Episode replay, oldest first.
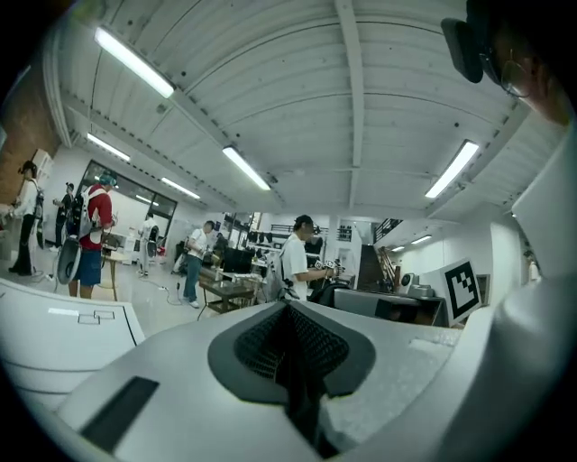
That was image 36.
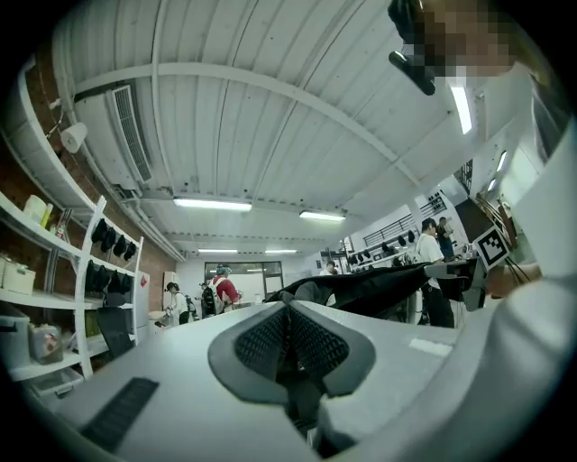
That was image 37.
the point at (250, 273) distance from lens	17.9 ft
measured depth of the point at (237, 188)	7.5 ft
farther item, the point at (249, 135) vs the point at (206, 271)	the point at (206, 271)
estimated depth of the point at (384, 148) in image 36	5.0 ft
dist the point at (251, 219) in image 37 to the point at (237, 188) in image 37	3.8 ft
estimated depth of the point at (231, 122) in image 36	5.2 ft
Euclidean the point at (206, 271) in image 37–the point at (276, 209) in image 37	13.2 ft
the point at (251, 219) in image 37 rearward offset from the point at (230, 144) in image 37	6.1 ft
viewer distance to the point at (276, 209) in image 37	9.0 ft
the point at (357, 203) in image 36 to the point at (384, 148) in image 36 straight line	6.2 ft
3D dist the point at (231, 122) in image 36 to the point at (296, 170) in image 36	4.2 ft
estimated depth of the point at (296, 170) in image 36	7.5 ft
